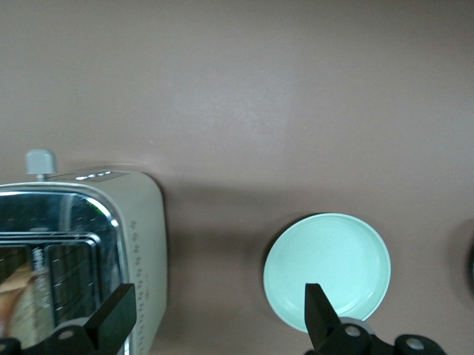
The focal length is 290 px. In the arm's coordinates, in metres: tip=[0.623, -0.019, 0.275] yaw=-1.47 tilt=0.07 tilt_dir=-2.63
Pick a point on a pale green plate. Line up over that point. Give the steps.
Pale green plate: pixel (333, 251)
Where the gripper would land: (227, 193)
Gap right in the image ≈ 0.166 m
Gap up in the image ≈ -0.097 m
Image right, in the arm's axes = (cos(yaw), sin(yaw)) = (cos(-1.47), sin(-1.47)) = (0.101, -0.995)
Image up, in the arm's axes = (-sin(yaw), cos(yaw)) = (0.995, 0.101)
Move = gap right × image right + gap up × image up = 0.166 × (0.101, -0.995) + (-0.097) × (0.995, 0.101) = (-0.080, -0.175) m
Target = tip + move = (0.623, -0.019) + (-0.080, -0.175) = (0.543, -0.194) m
Distance to move = √((-0.080)² + (-0.175)²) = 0.192 m
Lined up already (within 0.02 m)? 0.192 ≥ 0.02, so no
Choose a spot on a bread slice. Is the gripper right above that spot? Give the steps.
Bread slice: pixel (25, 316)
Where the gripper would land: (227, 193)
Gap right in the image ≈ -0.174 m
Gap up in the image ≈ -0.064 m
Image right, in the arm's axes = (cos(yaw), sin(yaw)) = (cos(-1.47), sin(-1.47)) = (0.101, -0.995)
Image up, in the arm's axes = (-sin(yaw), cos(yaw)) = (0.995, 0.101)
Move = gap right × image right + gap up × image up = -0.174 × (0.101, -0.995) + (-0.064) × (0.995, 0.101) = (-0.081, 0.167) m
Target = tip + move = (0.623, -0.019) + (-0.081, 0.167) = (0.542, 0.148) m
Distance to move = √((-0.081)² + 0.167²) = 0.186 m
Lined up (within 0.02 m)? 0.186 ≥ 0.02, so no
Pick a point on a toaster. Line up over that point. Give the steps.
Toaster: pixel (83, 232)
Where the gripper would land: (227, 193)
Gap right in the image ≈ -0.128 m
Gap up in the image ≈ 0.004 m
Image right, in the arm's axes = (cos(yaw), sin(yaw)) = (cos(-1.47), sin(-1.47)) = (0.101, -0.995)
Image up, in the arm's axes = (-sin(yaw), cos(yaw)) = (0.995, 0.101)
Move = gap right × image right + gap up × image up = -0.128 × (0.101, -0.995) + 0.004 × (0.995, 0.101) = (-0.009, 0.128) m
Target = tip + move = (0.623, -0.019) + (-0.009, 0.128) = (0.614, 0.109) m
Distance to move = √((-0.009)² + 0.128²) = 0.128 m
Lined up already (within 0.02 m)? 0.128 ≥ 0.02, so no
